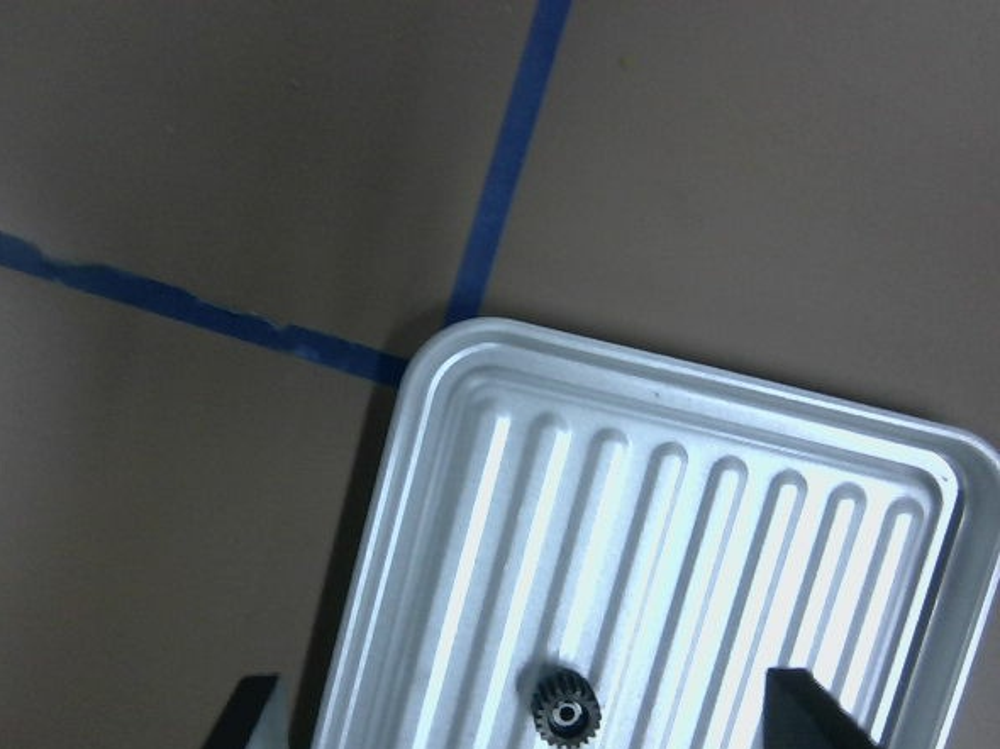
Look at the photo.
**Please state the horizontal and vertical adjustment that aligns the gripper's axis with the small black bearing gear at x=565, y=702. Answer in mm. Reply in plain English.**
The sideways and vertical offset from the gripper's axis to the small black bearing gear at x=565, y=702 is 19 millimetres right and 38 millimetres down.

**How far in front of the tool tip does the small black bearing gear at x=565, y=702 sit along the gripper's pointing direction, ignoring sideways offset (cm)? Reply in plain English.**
The forward distance from the fingertips along the gripper's pointing direction to the small black bearing gear at x=565, y=702 is 7.3 centimetres.

